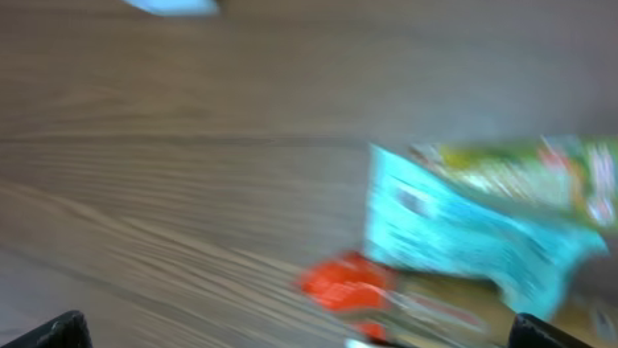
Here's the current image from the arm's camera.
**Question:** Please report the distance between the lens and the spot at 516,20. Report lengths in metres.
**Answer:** 0.319 metres.

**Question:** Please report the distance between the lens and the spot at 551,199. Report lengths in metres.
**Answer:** 0.258 metres.

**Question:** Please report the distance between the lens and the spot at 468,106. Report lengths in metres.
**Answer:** 0.328 metres.

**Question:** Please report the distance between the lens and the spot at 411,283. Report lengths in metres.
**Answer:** 0.285 metres.

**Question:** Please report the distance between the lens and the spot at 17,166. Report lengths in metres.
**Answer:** 0.489 metres.

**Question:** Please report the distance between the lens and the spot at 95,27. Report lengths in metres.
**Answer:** 0.458 metres.

